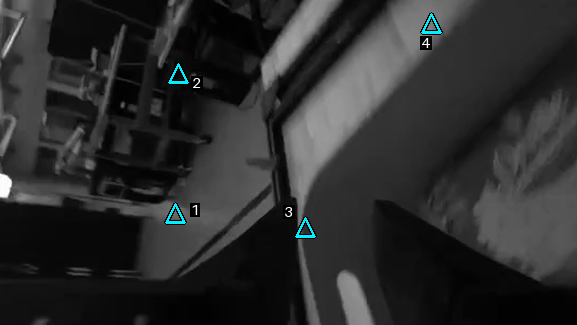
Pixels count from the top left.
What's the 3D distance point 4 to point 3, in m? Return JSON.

{"result_m": 0.25}

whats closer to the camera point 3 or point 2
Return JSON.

{"result": "point 3"}

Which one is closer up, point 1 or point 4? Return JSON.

{"result": "point 4"}

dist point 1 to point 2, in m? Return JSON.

{"result_m": 1.72}

